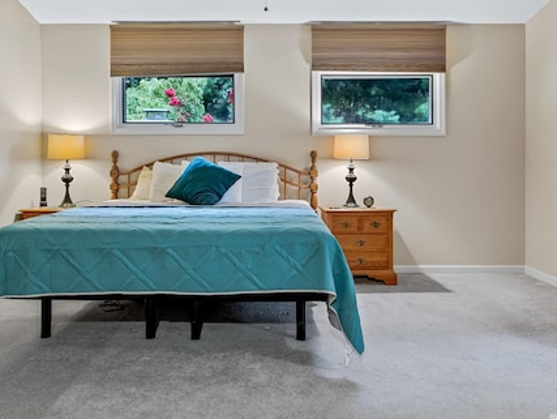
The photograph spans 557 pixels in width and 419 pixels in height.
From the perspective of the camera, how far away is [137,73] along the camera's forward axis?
4.50m

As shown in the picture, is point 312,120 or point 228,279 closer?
point 228,279

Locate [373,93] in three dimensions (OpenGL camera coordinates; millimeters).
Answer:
(959, 1176, -4699)

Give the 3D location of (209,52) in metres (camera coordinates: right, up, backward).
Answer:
(-0.68, 1.53, -4.48)

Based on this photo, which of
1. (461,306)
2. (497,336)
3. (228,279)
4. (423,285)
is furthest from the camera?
(423,285)

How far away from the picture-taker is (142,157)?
4570 millimetres

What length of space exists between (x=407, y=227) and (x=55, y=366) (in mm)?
3321

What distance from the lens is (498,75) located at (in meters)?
4.55

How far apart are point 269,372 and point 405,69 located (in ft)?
10.9

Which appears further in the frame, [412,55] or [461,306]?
[412,55]

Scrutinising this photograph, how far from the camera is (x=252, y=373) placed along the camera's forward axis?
2.37m

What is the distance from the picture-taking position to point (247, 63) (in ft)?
14.8

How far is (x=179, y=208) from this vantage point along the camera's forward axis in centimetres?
358

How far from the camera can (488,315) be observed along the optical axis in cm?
334

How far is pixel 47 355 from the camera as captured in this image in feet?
8.47

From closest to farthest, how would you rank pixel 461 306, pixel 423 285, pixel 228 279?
pixel 228 279, pixel 461 306, pixel 423 285

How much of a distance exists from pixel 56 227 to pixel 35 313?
1.12 meters

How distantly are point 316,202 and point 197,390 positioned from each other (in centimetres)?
259

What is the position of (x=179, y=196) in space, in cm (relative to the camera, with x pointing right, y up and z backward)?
(-81, 11, -383)

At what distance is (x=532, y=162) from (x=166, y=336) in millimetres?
3662

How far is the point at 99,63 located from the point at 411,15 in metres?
3.05

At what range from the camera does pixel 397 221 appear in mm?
4645
